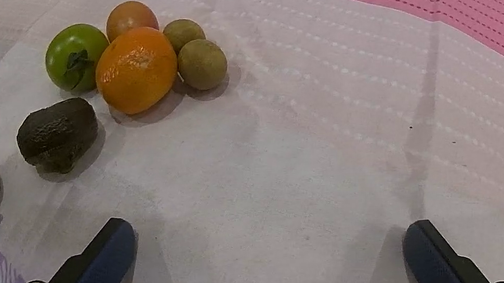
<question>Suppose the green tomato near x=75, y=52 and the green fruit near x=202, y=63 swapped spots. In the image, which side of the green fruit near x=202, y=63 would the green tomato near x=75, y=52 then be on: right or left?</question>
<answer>right</answer>
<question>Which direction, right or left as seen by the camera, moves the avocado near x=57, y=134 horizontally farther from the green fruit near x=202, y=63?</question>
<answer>left</answer>
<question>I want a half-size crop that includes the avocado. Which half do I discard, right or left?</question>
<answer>right</answer>
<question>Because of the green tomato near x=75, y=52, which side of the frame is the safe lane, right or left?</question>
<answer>right</answer>
